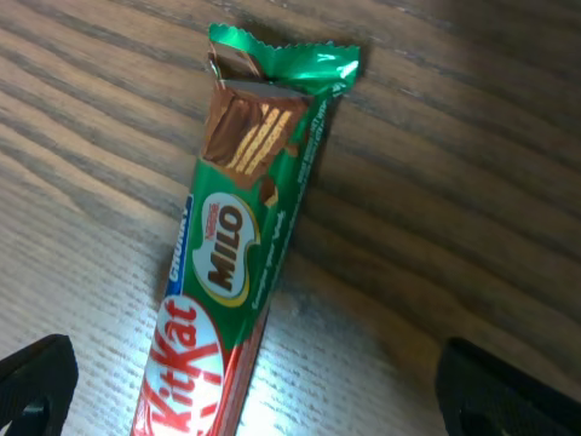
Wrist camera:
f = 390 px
The gap from the gripper tips to the green-and-red KitKat Milo bar at <242, 242> is around 0.028m.
